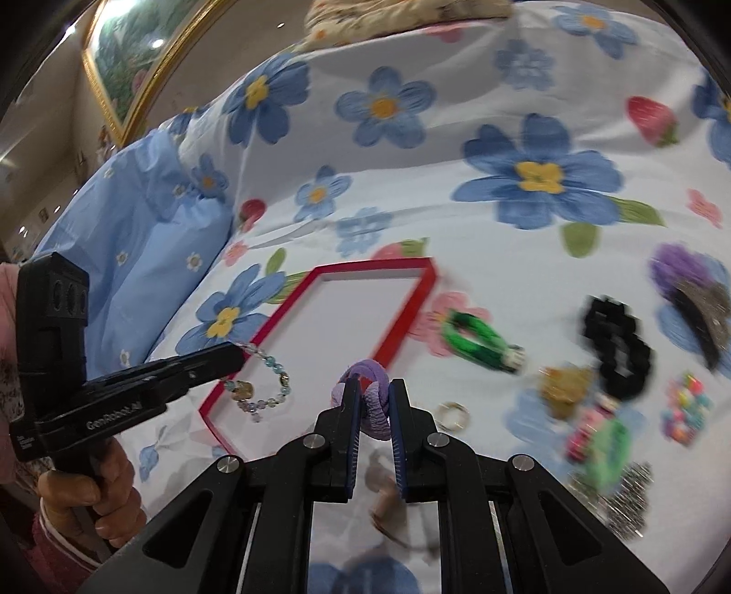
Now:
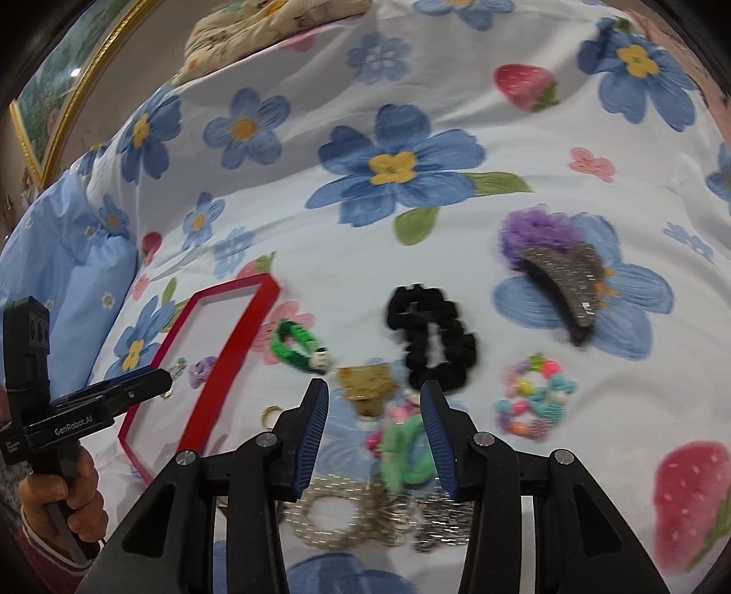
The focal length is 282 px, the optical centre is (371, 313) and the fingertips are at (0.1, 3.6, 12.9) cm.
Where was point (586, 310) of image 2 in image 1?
[720, 341]
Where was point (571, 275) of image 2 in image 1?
[711, 310]
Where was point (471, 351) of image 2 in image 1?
[647, 364]
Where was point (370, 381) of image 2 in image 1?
[577, 383]
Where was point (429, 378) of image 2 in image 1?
[620, 386]
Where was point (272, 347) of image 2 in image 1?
[446, 338]
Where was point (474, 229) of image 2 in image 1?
[630, 252]
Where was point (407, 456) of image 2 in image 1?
[612, 457]
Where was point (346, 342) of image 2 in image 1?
[533, 343]
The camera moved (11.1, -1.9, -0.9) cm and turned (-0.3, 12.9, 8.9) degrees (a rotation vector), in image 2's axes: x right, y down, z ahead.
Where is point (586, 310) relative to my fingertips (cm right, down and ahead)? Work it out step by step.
In image 1: (720, 341)
Lens distortion: too large to triangulate
Depth by eye ≈ 15.1 cm
Right of the camera ≈ 14.6 cm
Down from the camera ≈ -0.3 cm
From the fingertips = (right, down, depth) - fingertips = (14.6, -0.3, 15.1) - (0.1, 3.6, 12.9) = (14.5, -3.9, 2.2) cm
Between the fingers? no
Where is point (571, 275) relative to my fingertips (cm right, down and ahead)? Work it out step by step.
In image 1: (711, 310)
Lens distortion: too large to triangulate
Depth by eye ≈ 17.0 cm
Right of the camera ≈ 14.8 cm
Down from the camera ≈ -2.9 cm
From the fingertips = (right, down, depth) - fingertips = (14.8, -2.9, 17.0) - (0.1, 3.6, 12.9) = (14.7, -6.5, 4.1) cm
Between the fingers? no
